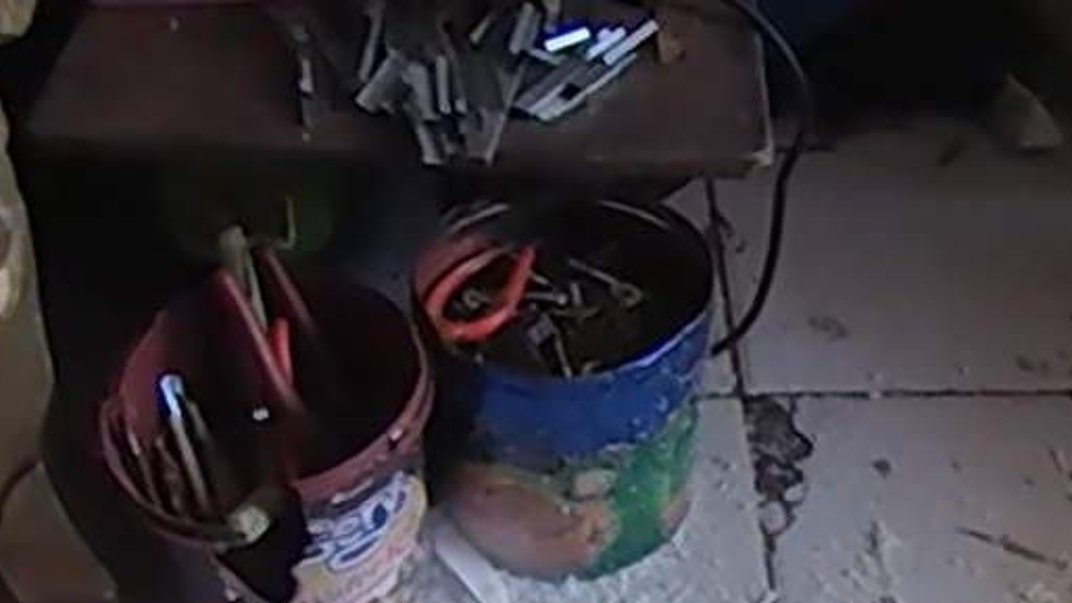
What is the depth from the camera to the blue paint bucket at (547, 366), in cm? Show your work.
Edges: (564, 201), (564, 581)
Physical size across the line of sight ~ 20.1 cm
Size in pixels = 581 - 201 = 380 px
Focal length ~ 1420 px
Depth = focal length * physical size / size in pixels = 1420 * 20.1 / 380 = 75.1 cm
